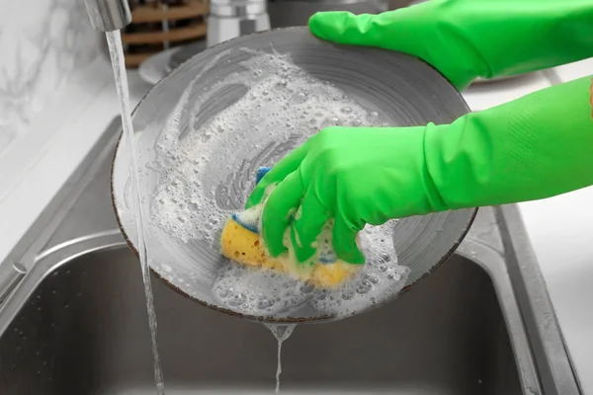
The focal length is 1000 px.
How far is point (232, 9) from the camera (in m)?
0.91
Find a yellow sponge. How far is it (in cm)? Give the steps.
Position in the image: (260, 258)
Edges: (220, 238), (344, 279)
Span in pixels = sqrt((344 - 220)^2 + (279 - 238)^2) = 131 px
Physical span ≈ 9.0 cm
Depth = focal length * physical span / span in pixels = 1000 * 9.0 / 131 = 68.7 cm
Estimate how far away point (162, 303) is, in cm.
81.0
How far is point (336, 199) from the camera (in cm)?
63.9
